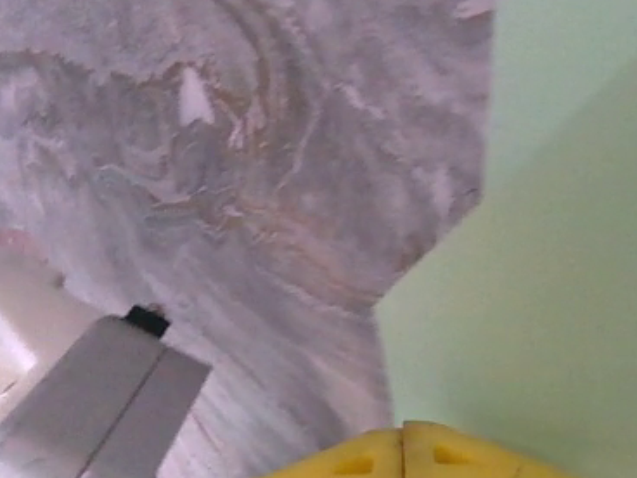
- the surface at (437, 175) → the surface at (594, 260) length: 1.4 in
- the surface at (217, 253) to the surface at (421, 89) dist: 4.1 in
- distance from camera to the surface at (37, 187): 14.7 in
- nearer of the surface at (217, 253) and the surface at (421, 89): the surface at (421, 89)
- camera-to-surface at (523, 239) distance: 4.5 in
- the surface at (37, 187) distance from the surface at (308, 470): 13.1 in
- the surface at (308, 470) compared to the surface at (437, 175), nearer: the surface at (308, 470)
